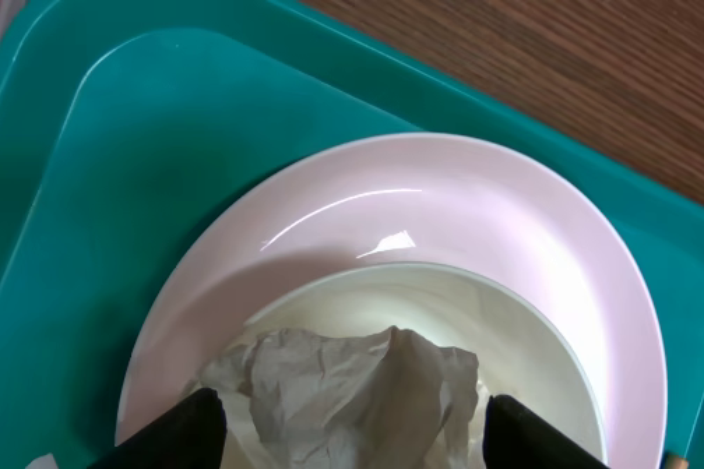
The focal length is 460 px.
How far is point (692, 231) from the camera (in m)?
0.186
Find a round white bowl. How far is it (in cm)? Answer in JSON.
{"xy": [433, 299], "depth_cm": 15.0}
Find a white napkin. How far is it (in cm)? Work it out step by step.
Position in the image: (349, 409)
Edges: (227, 418), (472, 412)
Apparent span = sqrt((472 - 227)**2 + (418 - 412)**2) = 245 px
Real span ~ 5.2 cm
Depth = focal length * real span / apparent span = 460 * 5.2 / 245 = 9.8 cm
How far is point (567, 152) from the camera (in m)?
0.166
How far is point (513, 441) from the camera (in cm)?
8.0
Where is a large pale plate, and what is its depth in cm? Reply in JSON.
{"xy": [425, 196], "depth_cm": 14.7}
